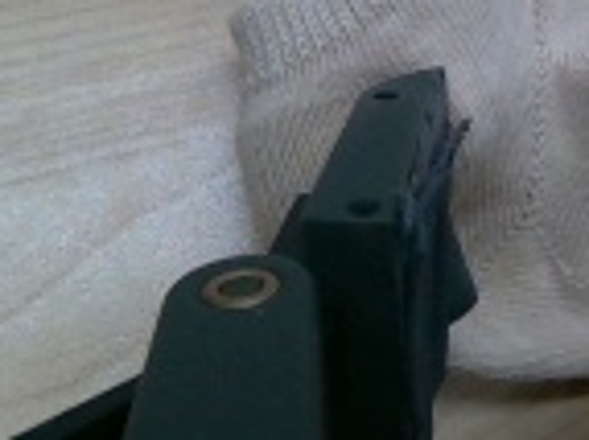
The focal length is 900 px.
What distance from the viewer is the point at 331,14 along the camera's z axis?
0.349ft

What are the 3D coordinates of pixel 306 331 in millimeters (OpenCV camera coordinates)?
(1, 8, 68)

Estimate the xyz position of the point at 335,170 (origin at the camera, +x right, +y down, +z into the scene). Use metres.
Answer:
(0.004, -0.004, 0.079)

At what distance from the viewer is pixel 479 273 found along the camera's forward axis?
12.0cm

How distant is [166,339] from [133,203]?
0.184 feet

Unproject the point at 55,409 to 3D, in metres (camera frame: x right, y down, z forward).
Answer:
(-0.027, 0.022, 0.118)

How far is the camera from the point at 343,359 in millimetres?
76

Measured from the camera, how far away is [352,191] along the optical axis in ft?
0.250

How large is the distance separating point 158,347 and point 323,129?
0.125ft

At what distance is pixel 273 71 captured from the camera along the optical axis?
0.368 ft

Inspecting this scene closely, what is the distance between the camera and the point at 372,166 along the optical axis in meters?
0.080

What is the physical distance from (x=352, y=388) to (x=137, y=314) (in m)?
0.049

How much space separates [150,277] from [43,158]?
0.021 meters

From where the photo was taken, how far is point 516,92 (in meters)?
0.119

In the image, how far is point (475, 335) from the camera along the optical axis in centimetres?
11.9

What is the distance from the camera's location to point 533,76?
0.403 feet

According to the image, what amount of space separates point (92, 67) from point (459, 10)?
0.162 feet

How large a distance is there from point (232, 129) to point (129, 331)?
1.13 inches
